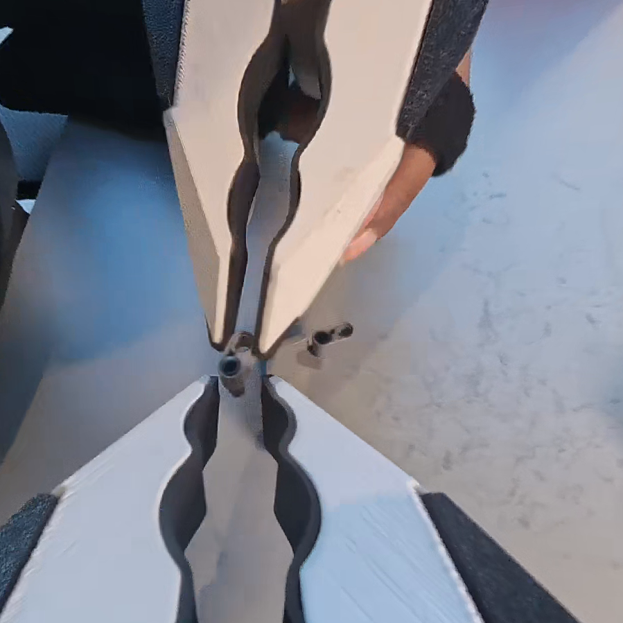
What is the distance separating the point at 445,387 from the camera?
217mm

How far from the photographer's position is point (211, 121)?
0.528 feet

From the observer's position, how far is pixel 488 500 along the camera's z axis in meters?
0.188

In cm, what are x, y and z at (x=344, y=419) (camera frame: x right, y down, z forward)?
(1.2, 4.3, 20.8)

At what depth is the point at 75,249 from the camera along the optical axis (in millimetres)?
267

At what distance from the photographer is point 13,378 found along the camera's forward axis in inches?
8.72

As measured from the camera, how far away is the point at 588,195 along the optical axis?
278 mm

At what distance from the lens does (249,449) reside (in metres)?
0.201

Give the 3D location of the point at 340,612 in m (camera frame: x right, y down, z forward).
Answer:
(0.004, 0.040, 0.068)

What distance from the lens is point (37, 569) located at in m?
0.069

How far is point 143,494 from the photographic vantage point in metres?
0.087
